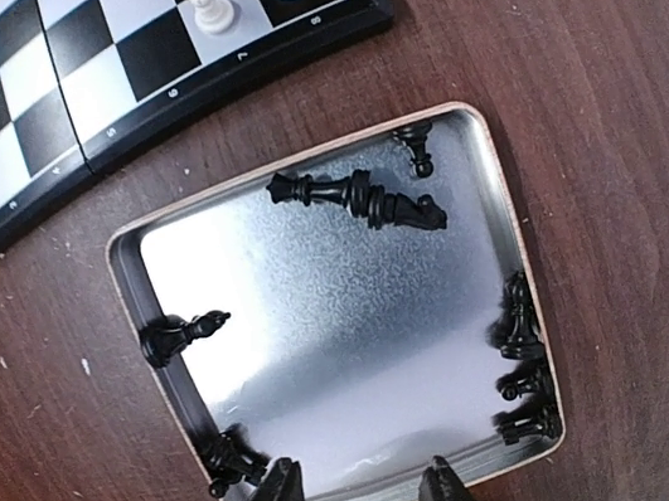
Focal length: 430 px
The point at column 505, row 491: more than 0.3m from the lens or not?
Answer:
No
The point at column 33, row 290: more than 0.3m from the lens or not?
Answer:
No
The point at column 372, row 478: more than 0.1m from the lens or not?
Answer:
Yes
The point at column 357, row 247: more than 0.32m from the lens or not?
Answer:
No
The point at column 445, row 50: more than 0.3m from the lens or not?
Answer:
No
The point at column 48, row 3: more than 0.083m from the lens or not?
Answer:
Yes
